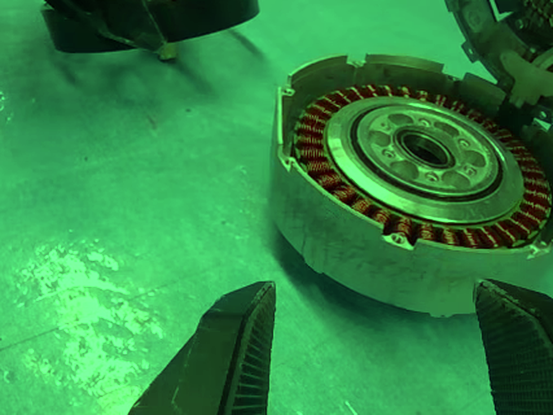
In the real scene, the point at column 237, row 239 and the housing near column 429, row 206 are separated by 61 millimeters, point to point.
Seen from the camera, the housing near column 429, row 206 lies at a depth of 138 millimeters.
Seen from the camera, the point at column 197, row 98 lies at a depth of 217 millimeters.
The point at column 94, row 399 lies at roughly 122 millimeters from the camera.
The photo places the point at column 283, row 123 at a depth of 157 millimeters.
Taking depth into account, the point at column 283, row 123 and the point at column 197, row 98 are 71 millimeters apart.
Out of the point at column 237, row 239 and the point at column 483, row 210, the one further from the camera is the point at column 237, row 239.
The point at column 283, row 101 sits 158 millimeters from the camera.
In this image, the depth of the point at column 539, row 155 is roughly 164 millimeters.
